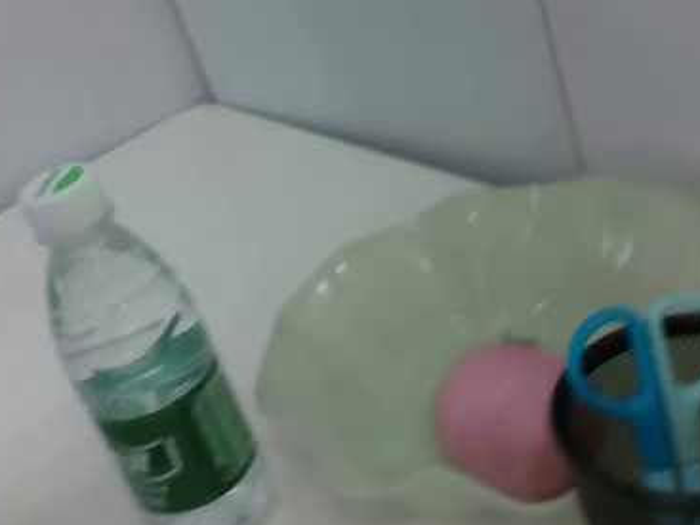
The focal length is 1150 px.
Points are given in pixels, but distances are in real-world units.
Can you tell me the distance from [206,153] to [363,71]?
0.547ft

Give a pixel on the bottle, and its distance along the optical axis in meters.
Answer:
(151, 394), 0.458 meters

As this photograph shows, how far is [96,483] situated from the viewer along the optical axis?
0.570 m

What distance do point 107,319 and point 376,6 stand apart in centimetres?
34.5

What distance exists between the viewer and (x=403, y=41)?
0.717m

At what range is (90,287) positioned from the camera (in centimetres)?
44.4

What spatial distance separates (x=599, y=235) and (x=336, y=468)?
0.185 metres

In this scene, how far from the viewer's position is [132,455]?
472 millimetres

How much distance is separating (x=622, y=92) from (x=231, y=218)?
284 mm

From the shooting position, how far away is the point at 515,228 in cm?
57.6

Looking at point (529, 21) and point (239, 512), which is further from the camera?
point (529, 21)

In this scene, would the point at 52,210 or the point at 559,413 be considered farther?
the point at 52,210

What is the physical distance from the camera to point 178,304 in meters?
0.461

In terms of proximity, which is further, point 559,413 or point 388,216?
point 388,216

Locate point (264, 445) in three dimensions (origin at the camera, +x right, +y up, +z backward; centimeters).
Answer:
(-4.1, -8.8, -55.7)

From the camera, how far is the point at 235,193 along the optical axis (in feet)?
2.628

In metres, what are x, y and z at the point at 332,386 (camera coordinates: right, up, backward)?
(-0.008, -0.056, -0.524)

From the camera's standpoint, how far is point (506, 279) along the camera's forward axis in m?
0.576
